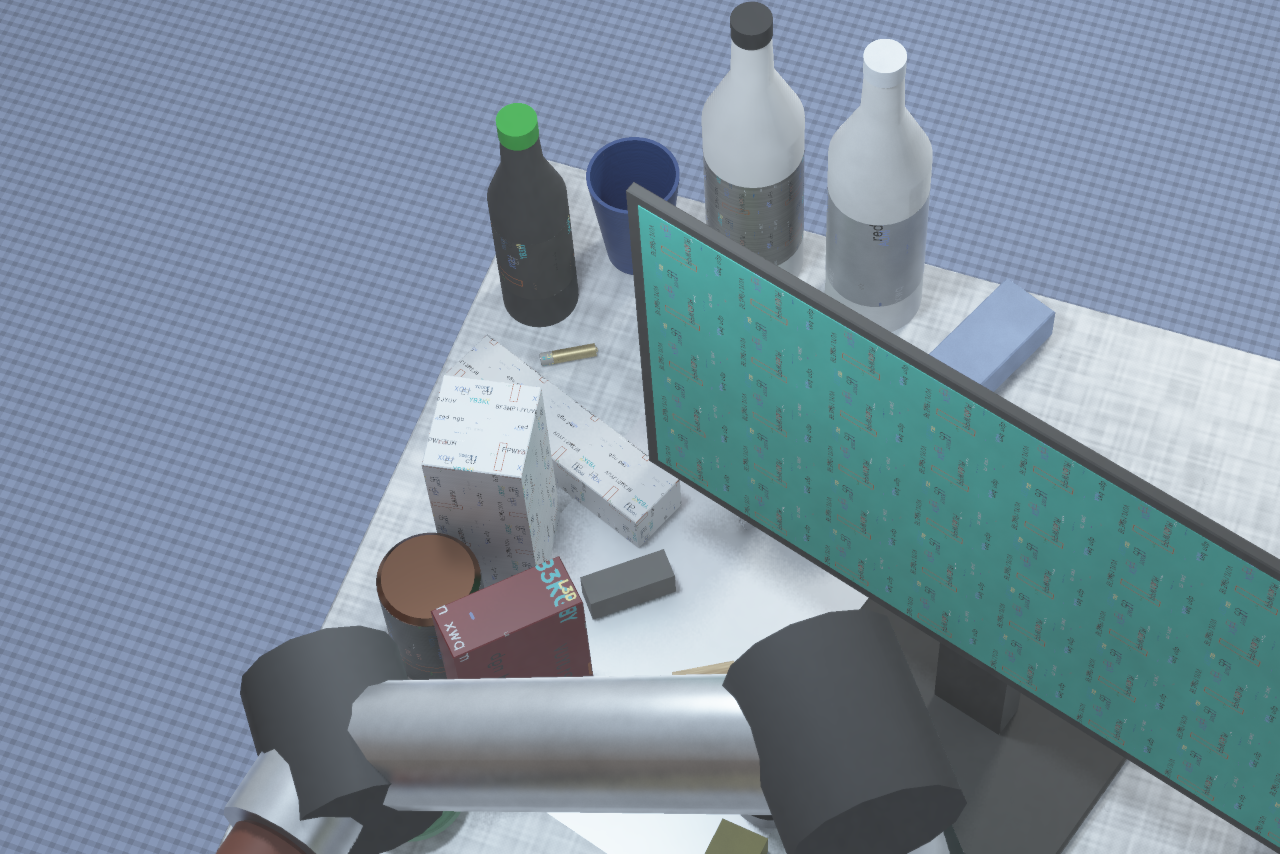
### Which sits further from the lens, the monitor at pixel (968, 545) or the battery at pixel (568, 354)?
The battery.

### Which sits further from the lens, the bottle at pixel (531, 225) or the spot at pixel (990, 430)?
The bottle at pixel (531, 225).

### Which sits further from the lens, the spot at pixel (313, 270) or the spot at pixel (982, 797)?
The spot at pixel (313, 270).

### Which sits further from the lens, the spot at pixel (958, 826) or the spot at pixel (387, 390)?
The spot at pixel (387, 390).

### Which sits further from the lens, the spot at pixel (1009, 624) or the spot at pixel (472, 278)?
The spot at pixel (472, 278).

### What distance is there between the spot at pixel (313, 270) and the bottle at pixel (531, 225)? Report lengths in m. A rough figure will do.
1.1 m.

